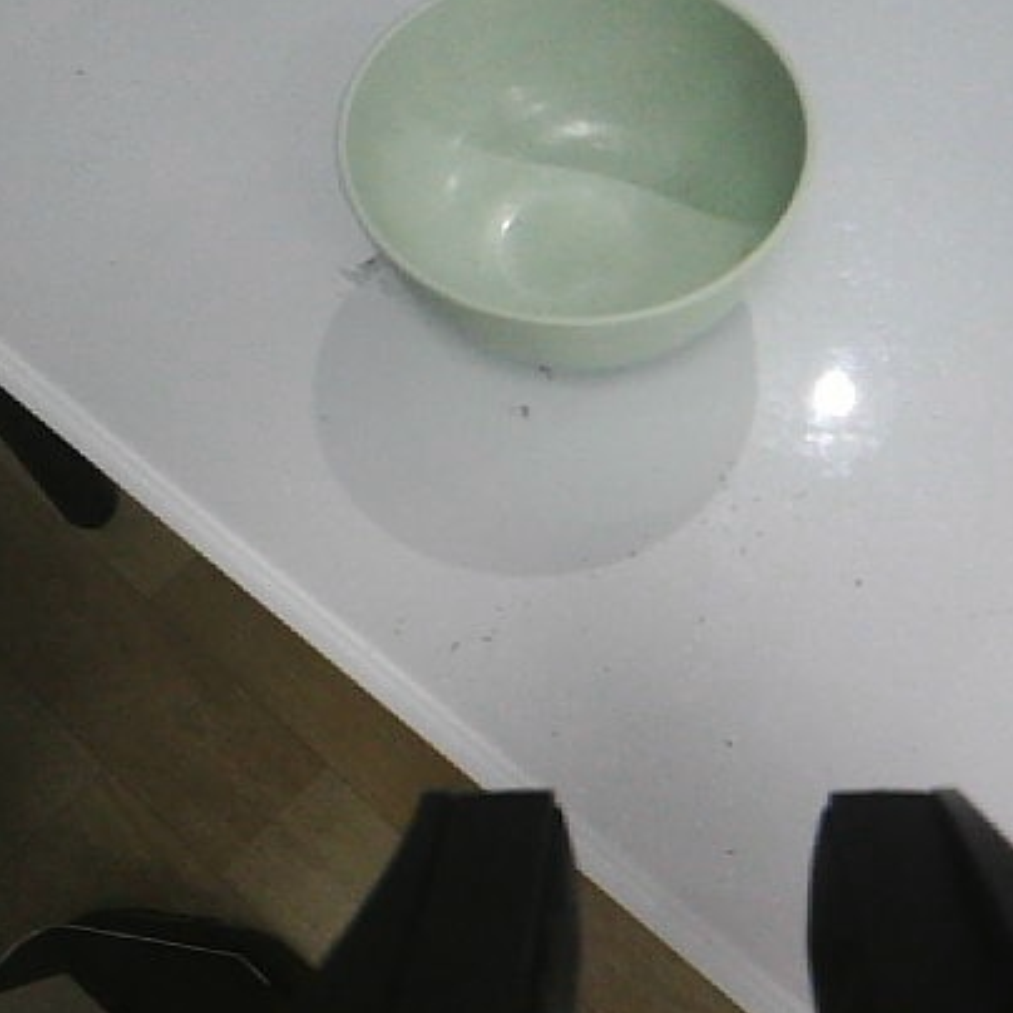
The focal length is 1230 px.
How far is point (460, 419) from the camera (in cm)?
37.7
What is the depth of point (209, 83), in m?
0.431
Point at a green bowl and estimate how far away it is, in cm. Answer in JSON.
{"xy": [575, 154], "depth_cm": 40.7}
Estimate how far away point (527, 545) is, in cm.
36.0
